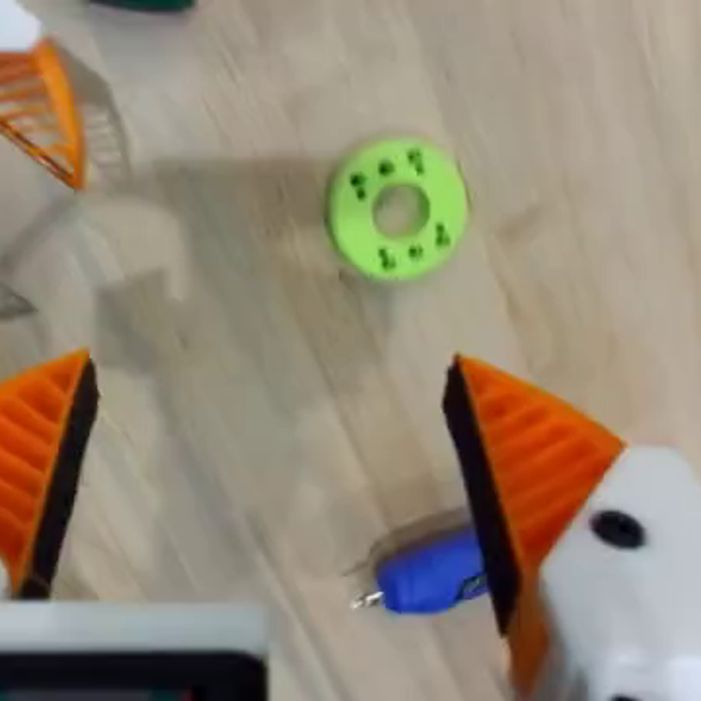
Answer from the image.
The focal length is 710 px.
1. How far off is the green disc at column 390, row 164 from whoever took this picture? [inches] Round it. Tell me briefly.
Measured from the camera, the green disc at column 390, row 164 is 17 inches away.
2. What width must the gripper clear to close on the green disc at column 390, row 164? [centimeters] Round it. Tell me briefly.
The real-world width of the green disc at column 390, row 164 is close to 9 centimeters.
